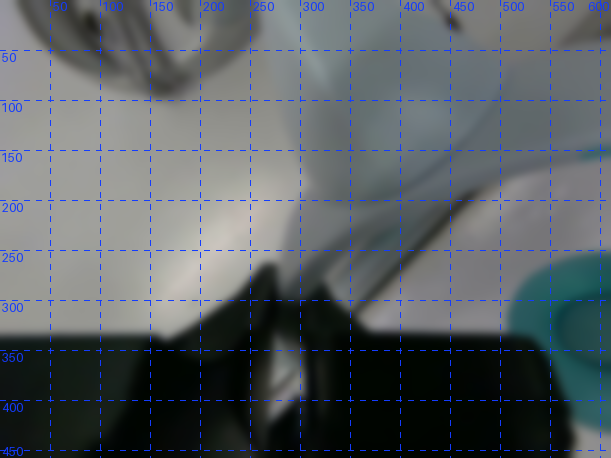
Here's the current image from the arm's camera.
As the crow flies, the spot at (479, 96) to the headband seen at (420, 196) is 22 mm.
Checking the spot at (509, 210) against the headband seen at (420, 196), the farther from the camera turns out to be the spot at (509, 210).
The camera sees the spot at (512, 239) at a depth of 363 mm.
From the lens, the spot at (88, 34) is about 339 mm away.
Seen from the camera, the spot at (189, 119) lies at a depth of 360 mm.
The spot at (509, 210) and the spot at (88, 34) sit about 428 mm from each other.
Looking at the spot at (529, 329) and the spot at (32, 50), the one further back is the spot at (32, 50).
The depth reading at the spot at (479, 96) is 73 mm.
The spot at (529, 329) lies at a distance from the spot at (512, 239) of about 219 mm.
